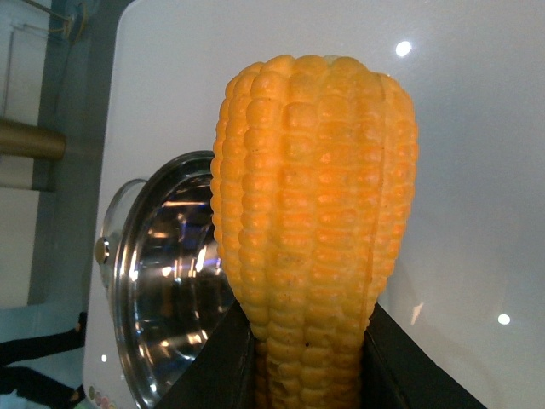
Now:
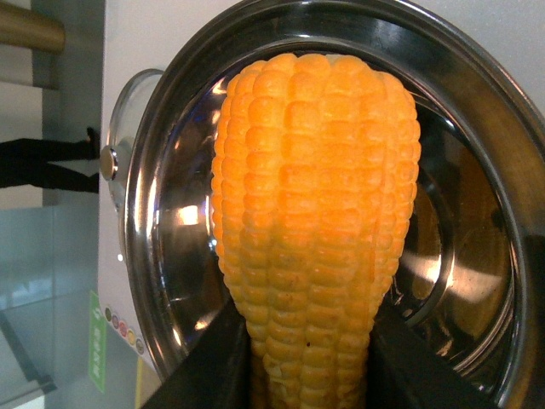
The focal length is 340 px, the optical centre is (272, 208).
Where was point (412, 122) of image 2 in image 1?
on the gripper
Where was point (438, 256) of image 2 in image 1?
hidden
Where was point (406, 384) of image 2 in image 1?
on the gripper
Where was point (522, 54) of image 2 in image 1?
hidden
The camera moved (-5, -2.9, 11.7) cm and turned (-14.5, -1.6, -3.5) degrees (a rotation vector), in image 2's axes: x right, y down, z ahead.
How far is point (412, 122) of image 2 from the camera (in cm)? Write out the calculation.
Same point in image 1: it moves with the camera, so can't triangulate
Estimated depth ≈ 7.5 cm
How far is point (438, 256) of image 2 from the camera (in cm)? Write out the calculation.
Same point in image 1: hidden, so can't triangulate
Estimated depth ≈ 21.6 cm
